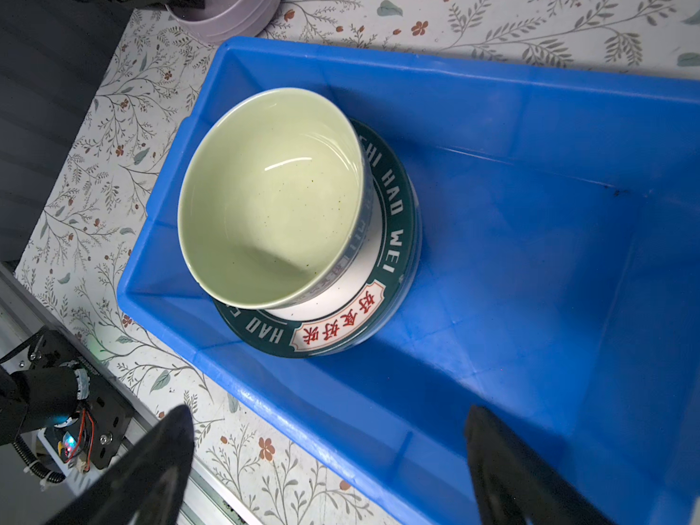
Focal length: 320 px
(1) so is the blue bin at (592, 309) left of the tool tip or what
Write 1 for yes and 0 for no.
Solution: 0
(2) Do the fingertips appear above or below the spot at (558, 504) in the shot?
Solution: above
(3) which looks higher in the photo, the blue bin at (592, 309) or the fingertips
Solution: the blue bin at (592, 309)
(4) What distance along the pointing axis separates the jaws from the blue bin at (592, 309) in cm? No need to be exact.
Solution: 11 cm
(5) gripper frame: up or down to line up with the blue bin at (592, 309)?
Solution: down
